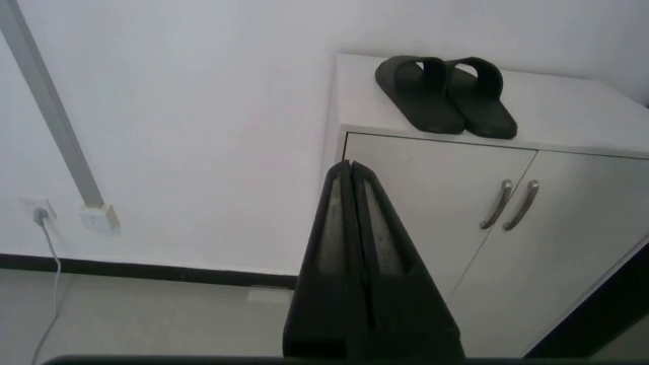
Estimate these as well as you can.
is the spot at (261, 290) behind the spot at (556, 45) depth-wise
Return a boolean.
true
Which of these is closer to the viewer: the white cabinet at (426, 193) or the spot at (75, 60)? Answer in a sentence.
I'd say the white cabinet at (426, 193).
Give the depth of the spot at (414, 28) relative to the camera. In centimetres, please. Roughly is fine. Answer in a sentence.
It's 53 centimetres away.
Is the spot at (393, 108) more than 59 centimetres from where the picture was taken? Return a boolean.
false
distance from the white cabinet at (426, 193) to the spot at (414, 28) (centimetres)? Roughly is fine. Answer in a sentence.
I'd say 30 centimetres.
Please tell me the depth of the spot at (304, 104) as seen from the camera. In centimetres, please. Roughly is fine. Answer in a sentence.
The spot at (304, 104) sits about 60 centimetres away.
